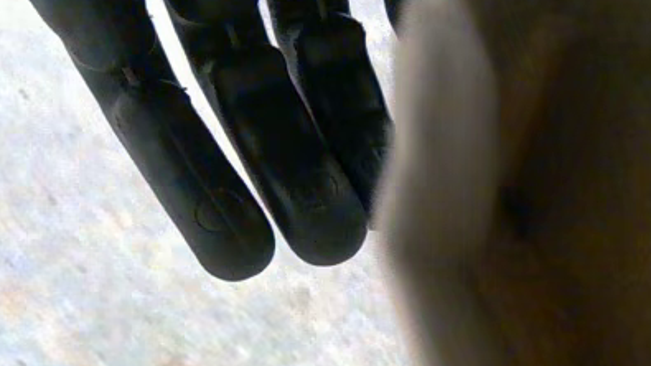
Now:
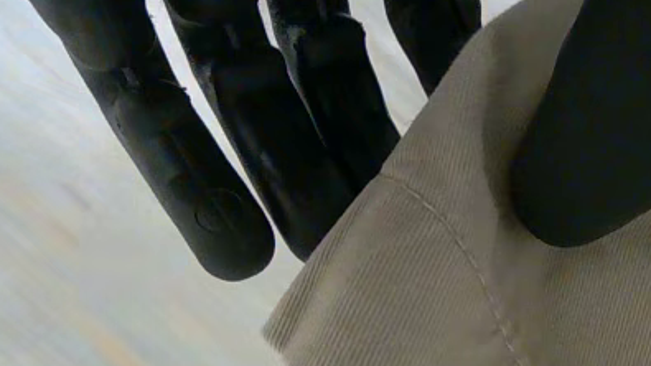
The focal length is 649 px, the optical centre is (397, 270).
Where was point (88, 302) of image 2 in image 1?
out of view
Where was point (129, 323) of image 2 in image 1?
out of view
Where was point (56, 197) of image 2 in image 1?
out of view
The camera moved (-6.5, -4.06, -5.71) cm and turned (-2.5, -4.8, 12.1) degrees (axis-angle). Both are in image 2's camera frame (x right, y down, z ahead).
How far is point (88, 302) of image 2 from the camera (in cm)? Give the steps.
In image 1: out of view, so can't triangulate
Depth by eye ≈ 57.7 cm
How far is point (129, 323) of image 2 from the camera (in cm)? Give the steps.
In image 1: out of view, so can't triangulate
Depth by eye ≈ 57.6 cm
